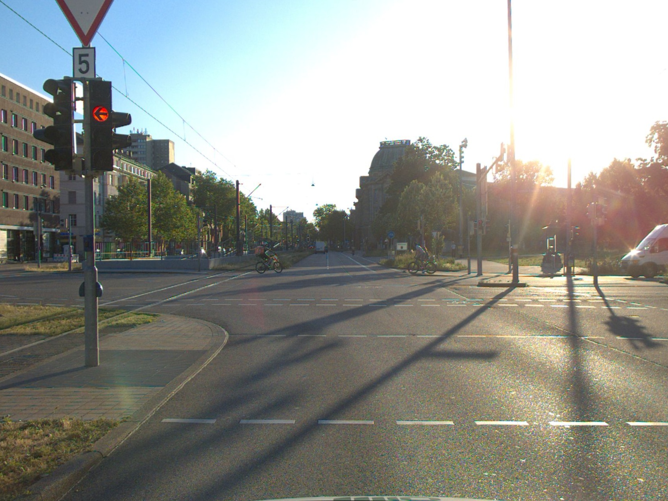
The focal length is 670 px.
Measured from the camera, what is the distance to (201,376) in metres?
8.12

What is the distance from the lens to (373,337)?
38.0ft

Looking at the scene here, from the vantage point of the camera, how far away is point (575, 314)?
15.6 m

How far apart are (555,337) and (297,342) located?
448 cm

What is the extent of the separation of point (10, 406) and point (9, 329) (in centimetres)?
756

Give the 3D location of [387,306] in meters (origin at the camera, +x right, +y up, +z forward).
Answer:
(1.40, -1.40, 17.58)

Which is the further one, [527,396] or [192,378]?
[192,378]

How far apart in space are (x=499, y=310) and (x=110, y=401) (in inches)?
452

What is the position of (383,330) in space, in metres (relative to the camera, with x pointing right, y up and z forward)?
(0.91, -1.42, 12.53)

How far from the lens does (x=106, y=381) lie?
7.82 meters

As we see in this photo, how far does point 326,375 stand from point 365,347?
2.38 m

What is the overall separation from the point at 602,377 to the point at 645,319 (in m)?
7.93

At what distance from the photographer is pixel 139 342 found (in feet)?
35.7

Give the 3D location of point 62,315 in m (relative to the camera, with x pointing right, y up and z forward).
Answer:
(-6.42, -1.45, 16.16)

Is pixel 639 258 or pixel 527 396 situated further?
pixel 639 258

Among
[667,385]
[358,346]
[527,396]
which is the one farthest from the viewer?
[358,346]

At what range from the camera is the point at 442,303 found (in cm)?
1844

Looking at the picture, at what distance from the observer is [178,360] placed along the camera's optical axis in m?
9.21

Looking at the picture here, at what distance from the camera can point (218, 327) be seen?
12.9 metres

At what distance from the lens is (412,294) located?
2172 cm

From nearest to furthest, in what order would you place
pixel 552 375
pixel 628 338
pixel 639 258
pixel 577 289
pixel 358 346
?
pixel 552 375
pixel 358 346
pixel 628 338
pixel 577 289
pixel 639 258

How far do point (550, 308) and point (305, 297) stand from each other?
733 cm

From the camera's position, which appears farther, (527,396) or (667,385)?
(667,385)
